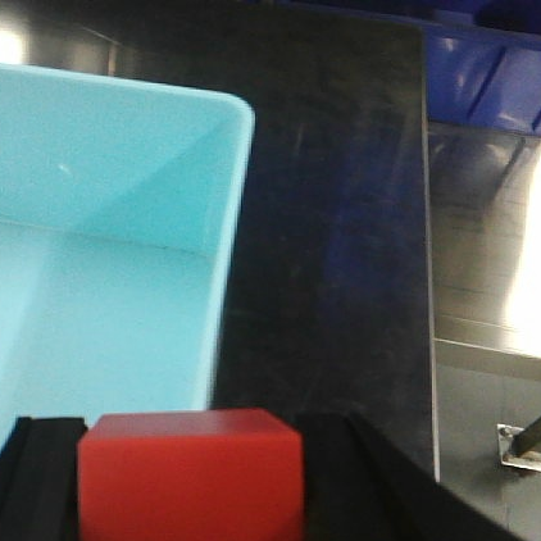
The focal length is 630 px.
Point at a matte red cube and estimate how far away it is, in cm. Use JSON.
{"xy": [191, 492], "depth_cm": 9.3}
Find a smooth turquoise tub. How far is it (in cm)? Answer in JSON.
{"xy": [32, 155], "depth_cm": 31.0}
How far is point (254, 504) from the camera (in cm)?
9.3
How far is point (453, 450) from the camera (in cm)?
107.1
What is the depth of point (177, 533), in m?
0.093
